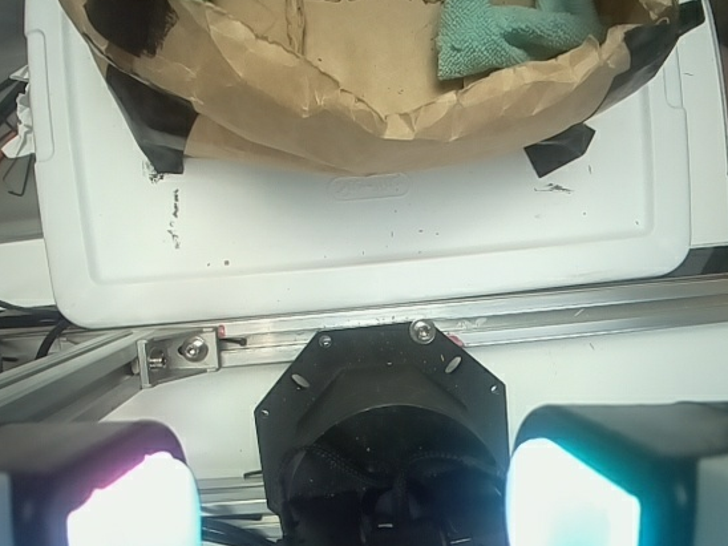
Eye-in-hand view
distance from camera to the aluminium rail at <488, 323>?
~26.8cm
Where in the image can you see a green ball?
no green ball visible
